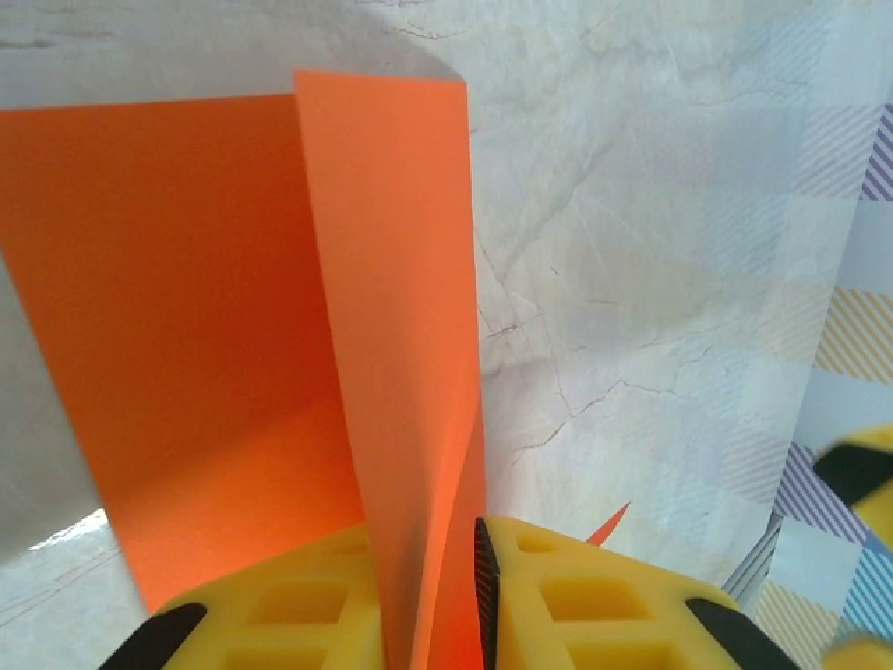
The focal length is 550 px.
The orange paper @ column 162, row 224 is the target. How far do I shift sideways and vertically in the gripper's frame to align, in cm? It's 4.5 cm left and 5.1 cm up in the gripper's frame.
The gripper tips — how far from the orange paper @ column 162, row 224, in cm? Close to 7.0 cm.
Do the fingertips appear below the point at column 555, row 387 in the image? Yes.
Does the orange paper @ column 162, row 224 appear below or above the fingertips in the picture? In the picture, the orange paper @ column 162, row 224 is above the fingertips.
